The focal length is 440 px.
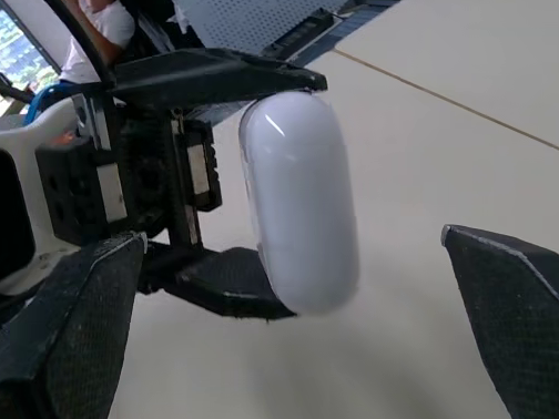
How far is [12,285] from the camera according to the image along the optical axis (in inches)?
5.61

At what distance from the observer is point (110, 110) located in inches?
5.36

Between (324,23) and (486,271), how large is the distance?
1054mm

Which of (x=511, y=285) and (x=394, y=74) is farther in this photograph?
(x=394, y=74)

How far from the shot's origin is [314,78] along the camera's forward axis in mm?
99

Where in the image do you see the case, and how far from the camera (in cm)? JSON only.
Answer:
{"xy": [300, 200], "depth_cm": 8.8}

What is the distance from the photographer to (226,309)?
0.13 m

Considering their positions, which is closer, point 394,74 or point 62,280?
point 62,280

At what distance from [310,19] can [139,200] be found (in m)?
1.06

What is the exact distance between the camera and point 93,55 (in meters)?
0.14

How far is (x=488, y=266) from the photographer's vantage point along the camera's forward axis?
0.280 ft

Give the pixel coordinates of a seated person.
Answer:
[104, 10]

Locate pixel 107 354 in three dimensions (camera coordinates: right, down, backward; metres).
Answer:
(-0.030, 0.026, -0.075)

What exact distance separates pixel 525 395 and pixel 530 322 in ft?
0.04

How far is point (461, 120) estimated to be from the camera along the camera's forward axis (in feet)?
1.16

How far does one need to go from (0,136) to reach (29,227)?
0.101ft

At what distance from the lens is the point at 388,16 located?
0.59 meters

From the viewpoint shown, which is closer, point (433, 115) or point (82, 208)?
point (82, 208)

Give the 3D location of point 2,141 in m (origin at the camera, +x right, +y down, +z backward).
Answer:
(-0.087, -0.022, -0.132)
